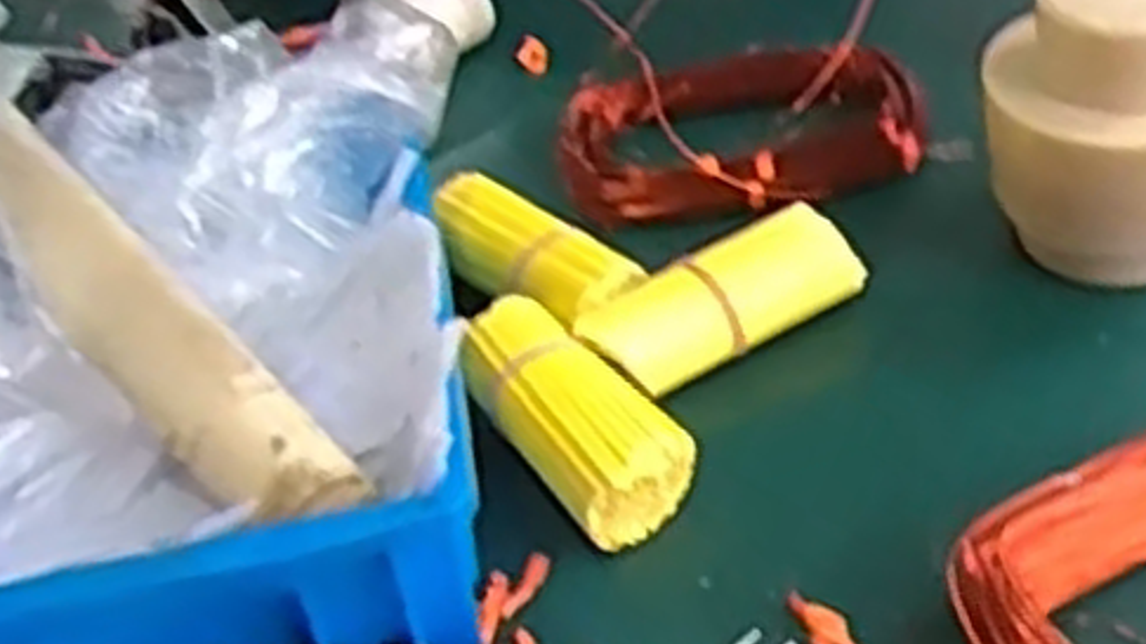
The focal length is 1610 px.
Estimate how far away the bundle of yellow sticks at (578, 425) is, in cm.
62.2
